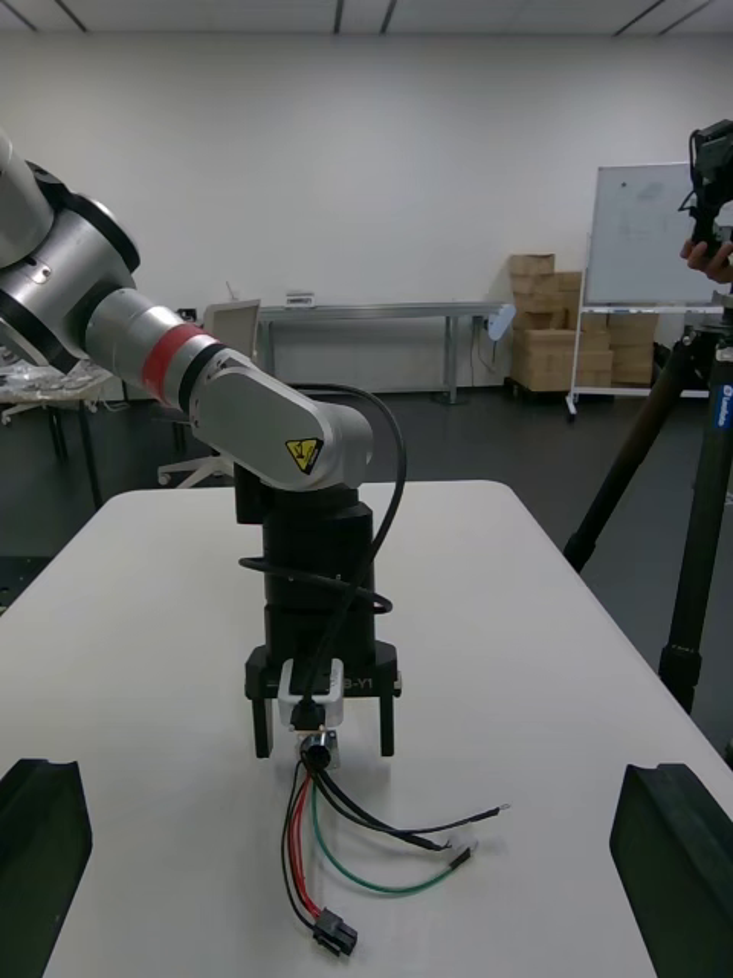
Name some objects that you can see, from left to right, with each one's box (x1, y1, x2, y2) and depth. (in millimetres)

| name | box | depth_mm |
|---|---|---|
| office chair | [157, 300, 260, 489] | 3013 |
| long grey table | [260, 303, 504, 405] | 5130 |
| cardboard box | [509, 254, 556, 277] | 4983 |
| cardboard box | [510, 274, 560, 296] | 4972 |
| cardboard box | [512, 310, 565, 332] | 5106 |
| cardboard box | [513, 329, 611, 353] | 4870 |
| cardboard box | [515, 292, 565, 313] | 5007 |
| cardboard box | [556, 272, 583, 293] | 4934 |
| cardboard box | [562, 292, 580, 330] | 4962 |
| black tripod | [563, 296, 733, 712] | 920 |
| cardboard box | [582, 313, 609, 333] | 4829 |
| whiteboard | [583, 164, 715, 306] | 4265 |
| cardboard box | [608, 313, 658, 348] | 4876 |
| cardboard box | [612, 364, 652, 387] | 4988 |
| cardboard box | [614, 344, 654, 368] | 4945 |

